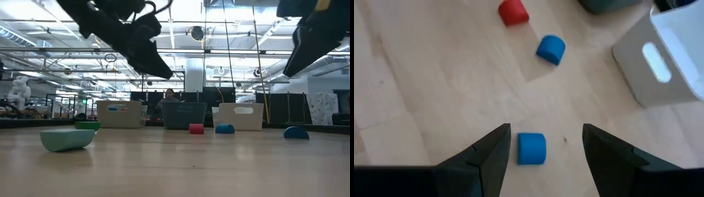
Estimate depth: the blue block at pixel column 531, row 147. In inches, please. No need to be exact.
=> 8 in
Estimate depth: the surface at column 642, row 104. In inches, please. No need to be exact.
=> 11 in
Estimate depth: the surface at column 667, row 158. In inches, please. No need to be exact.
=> 11 in
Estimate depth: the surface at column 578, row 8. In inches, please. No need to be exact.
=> 12 in
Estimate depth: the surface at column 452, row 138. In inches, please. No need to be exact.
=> 8 in
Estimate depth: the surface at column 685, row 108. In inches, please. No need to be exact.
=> 12 in
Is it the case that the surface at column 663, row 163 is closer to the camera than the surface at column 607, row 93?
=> yes
